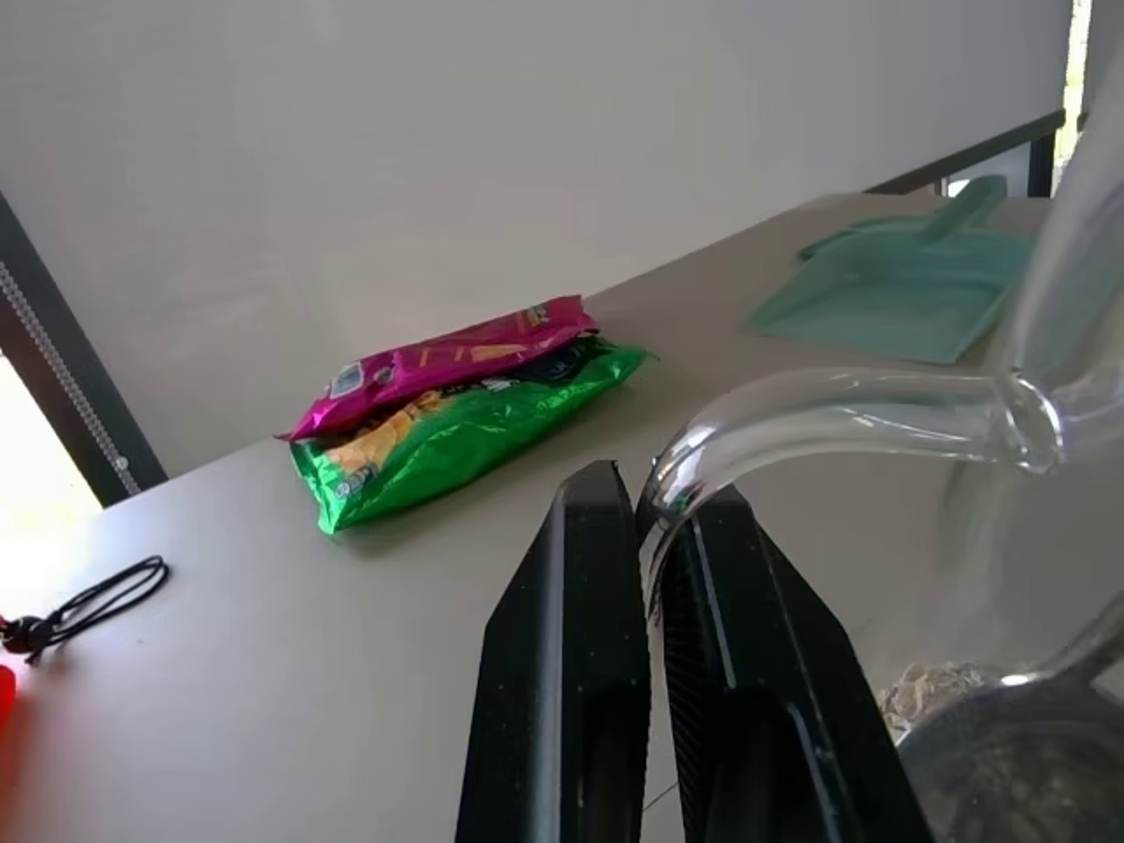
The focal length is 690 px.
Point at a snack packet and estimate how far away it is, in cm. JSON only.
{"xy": [424, 448], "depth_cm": 36.3}
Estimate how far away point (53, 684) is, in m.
0.298
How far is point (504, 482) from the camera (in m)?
0.357
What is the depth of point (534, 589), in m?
0.068
